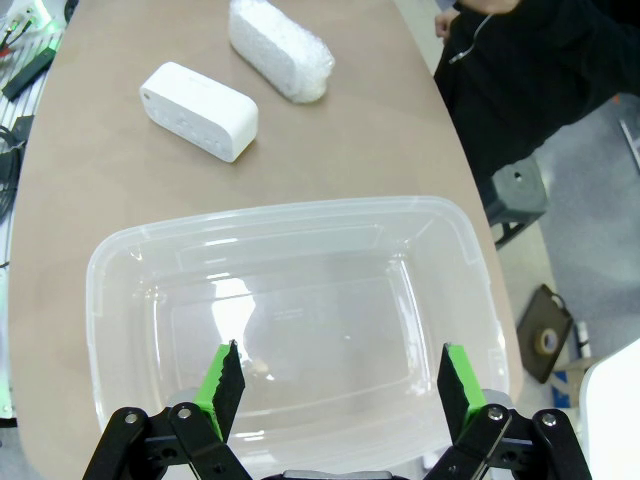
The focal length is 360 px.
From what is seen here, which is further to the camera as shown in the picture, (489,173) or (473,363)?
(489,173)

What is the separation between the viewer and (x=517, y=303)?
1429 mm

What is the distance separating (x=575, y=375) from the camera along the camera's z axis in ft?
3.940

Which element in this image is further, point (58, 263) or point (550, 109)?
point (550, 109)

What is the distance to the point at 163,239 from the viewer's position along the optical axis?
0.885 feet

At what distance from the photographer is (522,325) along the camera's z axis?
1.388 metres

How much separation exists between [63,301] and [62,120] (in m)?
0.248

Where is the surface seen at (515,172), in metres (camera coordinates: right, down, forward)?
(0.668, -0.257, 1.111)

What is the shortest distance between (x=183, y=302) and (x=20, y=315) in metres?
0.203

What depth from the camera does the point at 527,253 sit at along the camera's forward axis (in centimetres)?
152.3

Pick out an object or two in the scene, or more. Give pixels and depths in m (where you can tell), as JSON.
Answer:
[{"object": "loose wrapped clock", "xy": [280, 48], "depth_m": 0.379}, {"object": "bare white clock", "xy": [199, 109], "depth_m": 0.336}, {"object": "clear plastic tub", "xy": [299, 216]}]

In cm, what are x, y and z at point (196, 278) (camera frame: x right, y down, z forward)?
(-12.4, 3.1, 34.8)

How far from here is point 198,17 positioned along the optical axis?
1.552 ft

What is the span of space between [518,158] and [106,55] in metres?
0.764

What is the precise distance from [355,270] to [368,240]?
0.040 metres

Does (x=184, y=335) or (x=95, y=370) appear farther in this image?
(x=184, y=335)

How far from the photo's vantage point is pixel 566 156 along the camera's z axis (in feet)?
5.939

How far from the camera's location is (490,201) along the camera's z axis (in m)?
1.072
